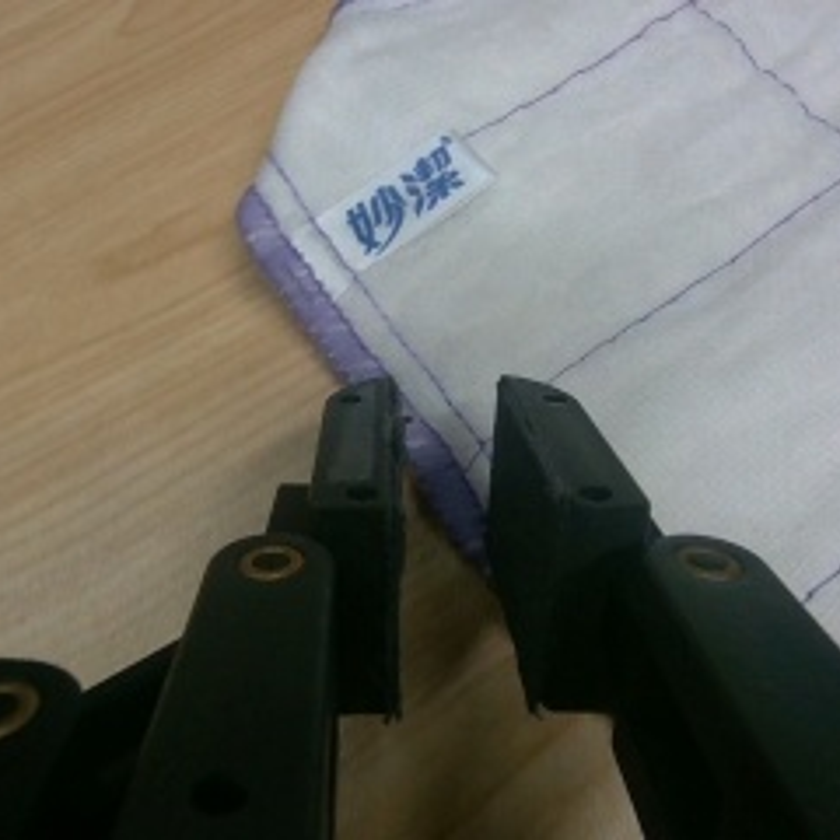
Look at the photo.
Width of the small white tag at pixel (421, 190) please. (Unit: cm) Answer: Maybe 1.2 centimetres.
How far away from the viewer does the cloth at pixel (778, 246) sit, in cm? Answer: Approximately 12.5 centimetres.
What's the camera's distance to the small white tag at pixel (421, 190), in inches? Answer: About 4.9 inches.
